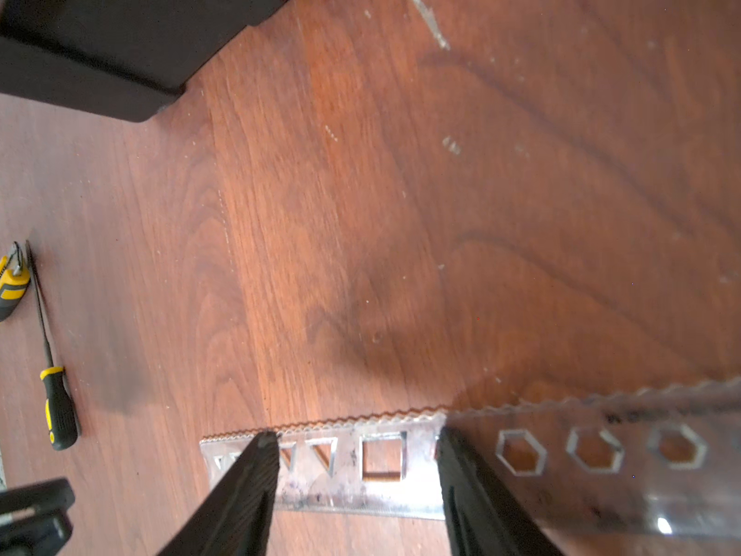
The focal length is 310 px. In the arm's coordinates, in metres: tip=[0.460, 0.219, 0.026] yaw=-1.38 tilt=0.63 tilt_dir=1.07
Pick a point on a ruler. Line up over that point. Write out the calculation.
Ruler: pixel (692, 462)
Going straight down, the gripper lands at: (383, 431)
Gap right in the picture ≈ 0.075 m
Gap up in the picture ≈ 0.014 m, after correcting for the viewing angle (in raw pixels, the point is below the landing spot)
Picture right, in the arm's axes = (cos(yaw), sin(yaw)) = (cos(-1.38), sin(-1.38)) = (0.190, -0.982)
Picture up, in the arm's axes = (-sin(yaw), cos(yaw)) = (0.982, 0.190)
Move = gap right × picture right + gap up × picture up = 0.075 × (0.190, -0.982) + 0.014 × (0.982, 0.190) = (0.028, -0.071) m
New position = tip + move = (0.460, 0.219) + (0.028, -0.071) = (0.488, 0.148) m
Distance to move = √(0.028² + (-0.071)²) = 0.076 m
Already lined up (within 0.02 m)? 0.076 ≥ 0.02, so no
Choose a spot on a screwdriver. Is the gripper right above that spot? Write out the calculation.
Screwdriver: pixel (59, 402)
Going straight down, the gripper lands at: (383, 431)
Gap right in the picture ≈ -0.279 m
Gap up in the picture ≈ -0.055 m, after correcting for the viewing angle (in raw pixels, the point is above the landing spot)
Picture right, in the arm's axes = (cos(yaw), sin(yaw)) = (cos(-1.38), sin(-1.38)) = (0.190, -0.982)
Picture up, in the arm's axes = (-sin(yaw), cos(yaw)) = (0.982, 0.190)
Move = gap right × picture right + gap up × picture up = -0.279 × (0.190, -0.982) + (-0.055) × (0.982, 0.190) = (-0.107, 0.264) m
New position = tip + move = (0.460, 0.219) + (-0.107, 0.264) = (0.353, 0.483) m
Distance to move = √((-0.107)² + 0.264²) = 0.285 m
Lined up (within 0.02 m)? 0.285 ≥ 0.02, so no
